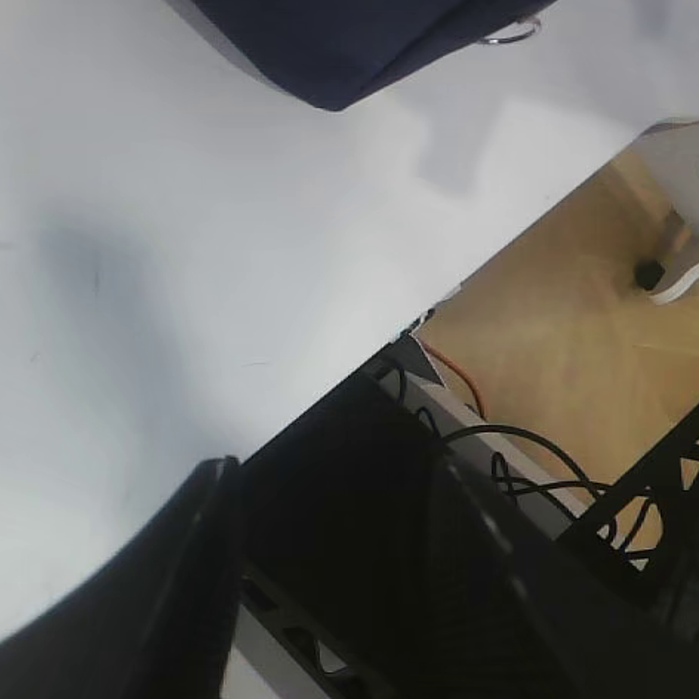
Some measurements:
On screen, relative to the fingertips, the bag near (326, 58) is higher.
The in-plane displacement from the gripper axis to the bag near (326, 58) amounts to 0.3 cm to the left and 6.5 cm up.
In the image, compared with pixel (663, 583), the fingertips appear higher.
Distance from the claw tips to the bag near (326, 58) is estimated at 23.6 cm.
